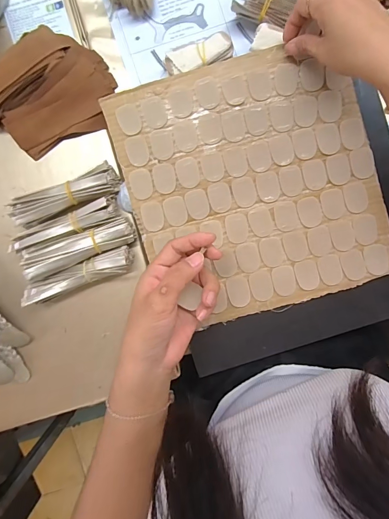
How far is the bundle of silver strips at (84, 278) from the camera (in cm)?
39.0
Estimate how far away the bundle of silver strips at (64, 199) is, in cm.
39.3
